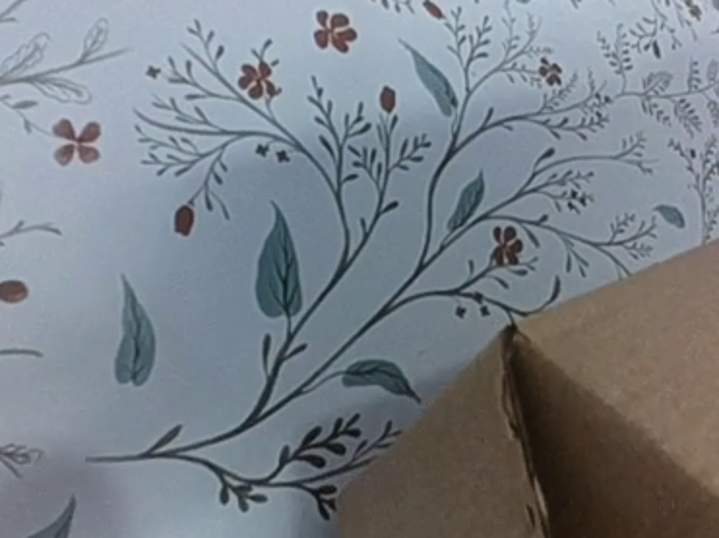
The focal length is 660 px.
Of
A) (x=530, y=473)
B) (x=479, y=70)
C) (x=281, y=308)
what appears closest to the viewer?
(x=530, y=473)

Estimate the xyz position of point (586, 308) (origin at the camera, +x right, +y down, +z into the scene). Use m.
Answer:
(0.038, 0.007, 0.105)

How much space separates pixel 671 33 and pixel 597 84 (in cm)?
10.1

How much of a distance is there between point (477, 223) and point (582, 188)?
2.49 inches

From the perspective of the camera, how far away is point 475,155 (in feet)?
0.762

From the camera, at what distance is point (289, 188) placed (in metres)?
0.192

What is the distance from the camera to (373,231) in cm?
20.3

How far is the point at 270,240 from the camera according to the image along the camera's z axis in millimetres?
185

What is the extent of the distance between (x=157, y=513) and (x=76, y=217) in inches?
3.02

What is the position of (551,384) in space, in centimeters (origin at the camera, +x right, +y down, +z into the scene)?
(2.8, 1.7, 9.3)

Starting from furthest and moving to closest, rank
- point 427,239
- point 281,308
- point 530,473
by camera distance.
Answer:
point 427,239
point 281,308
point 530,473

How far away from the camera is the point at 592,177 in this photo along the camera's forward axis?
0.872 ft

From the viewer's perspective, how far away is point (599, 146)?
0.896 feet

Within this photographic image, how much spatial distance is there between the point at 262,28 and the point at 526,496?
0.163m

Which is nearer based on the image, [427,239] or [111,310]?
[111,310]

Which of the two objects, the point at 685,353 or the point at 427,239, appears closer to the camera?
the point at 685,353

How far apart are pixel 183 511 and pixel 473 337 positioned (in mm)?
109

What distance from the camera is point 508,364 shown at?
0.327 feet

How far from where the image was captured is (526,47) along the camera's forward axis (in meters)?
0.261

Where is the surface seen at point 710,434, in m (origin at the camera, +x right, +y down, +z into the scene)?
(0.049, 0.023, 0.082)

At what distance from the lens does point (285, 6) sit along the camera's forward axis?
0.204 meters

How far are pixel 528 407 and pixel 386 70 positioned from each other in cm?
15.3

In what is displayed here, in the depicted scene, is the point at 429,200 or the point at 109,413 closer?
the point at 109,413
